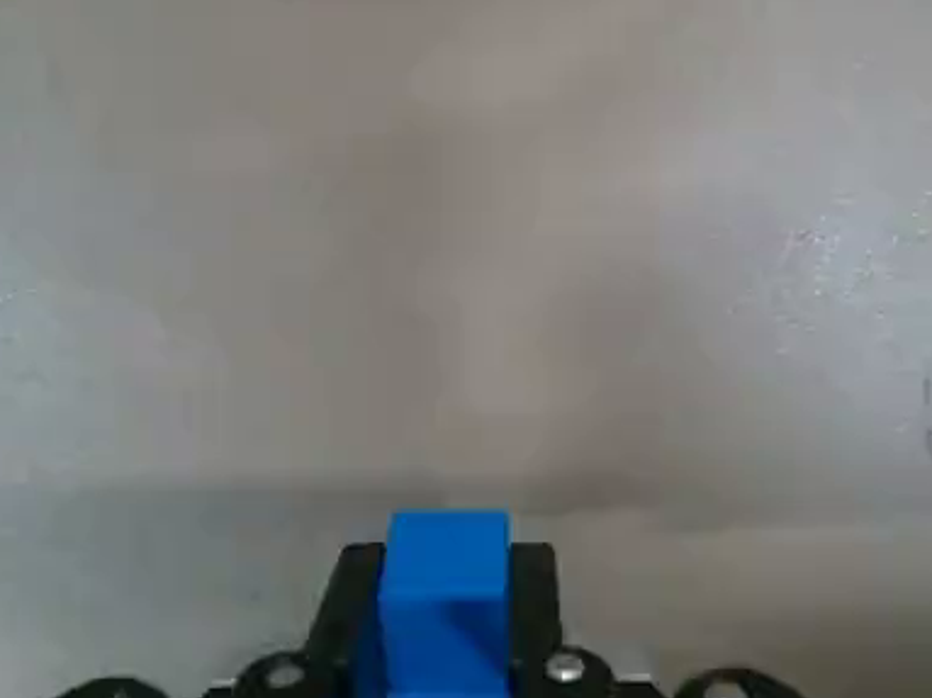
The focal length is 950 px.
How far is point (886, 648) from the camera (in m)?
0.21
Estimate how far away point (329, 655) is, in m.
0.12
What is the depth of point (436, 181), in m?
0.17
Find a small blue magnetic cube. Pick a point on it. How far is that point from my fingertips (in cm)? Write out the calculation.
Where the fingertips would meet: at (455, 584), depth ≈ 15.6 cm
Small blue magnetic cube: at (446, 555), depth ≈ 13.9 cm
Forward = object depth - fingertip depth = 13.9 - 15.6 = -1.7 cm
Right of the fingertips ≈ 0.0 cm
Down from the fingertips ≈ -1.0 cm
Distance = √(forward² + right² + down²) = √((-1.7)² + 0.0² + (-1.0)²) = 2.0 cm
